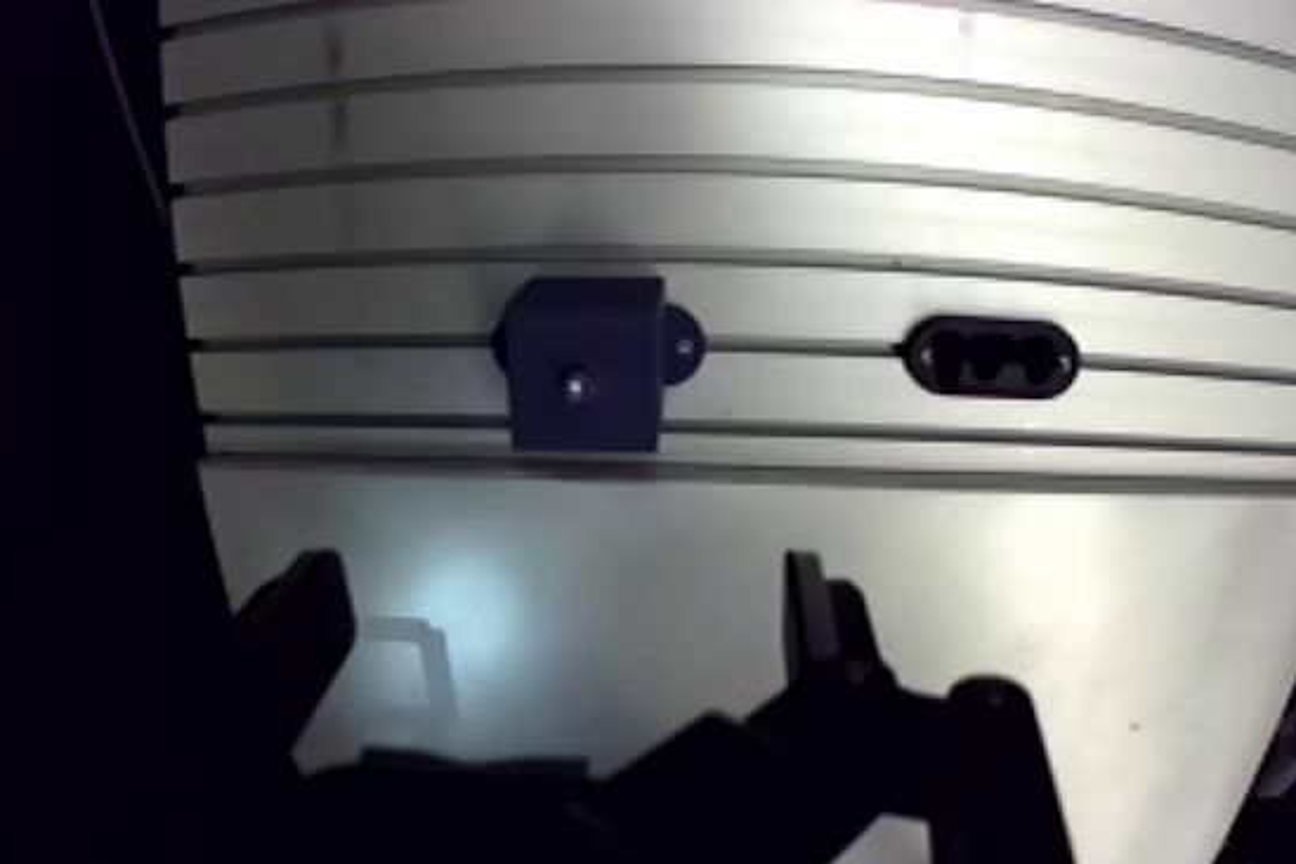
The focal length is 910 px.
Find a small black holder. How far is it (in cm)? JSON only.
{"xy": [596, 343], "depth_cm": 43.1}
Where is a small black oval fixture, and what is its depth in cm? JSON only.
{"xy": [971, 355], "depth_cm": 48.4}
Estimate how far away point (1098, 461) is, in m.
0.531
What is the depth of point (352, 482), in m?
0.524
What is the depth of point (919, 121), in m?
0.451
